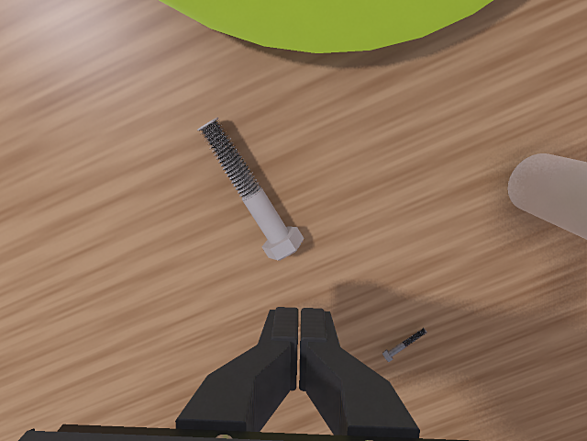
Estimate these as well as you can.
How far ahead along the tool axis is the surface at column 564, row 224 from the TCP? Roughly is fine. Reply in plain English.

Roughly 1 inch ahead of the tips.

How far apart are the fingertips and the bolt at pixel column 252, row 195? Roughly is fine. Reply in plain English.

3 inches, roughly.

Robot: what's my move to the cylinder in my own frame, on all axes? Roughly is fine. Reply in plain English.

About 4 inches to the right, 2 inches up and 1 inch forward.

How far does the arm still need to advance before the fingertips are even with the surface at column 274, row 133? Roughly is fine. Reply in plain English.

Around 2 inches to go.

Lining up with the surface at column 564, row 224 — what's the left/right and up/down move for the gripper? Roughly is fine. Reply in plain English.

Roughly 5 inches to the right and 2 inches up.

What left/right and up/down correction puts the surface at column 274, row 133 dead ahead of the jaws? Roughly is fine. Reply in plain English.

Adjust 1 inch to the left and 3 inches up.

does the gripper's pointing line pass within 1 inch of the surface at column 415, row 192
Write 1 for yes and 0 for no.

0

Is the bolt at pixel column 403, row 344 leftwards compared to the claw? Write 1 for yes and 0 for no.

0

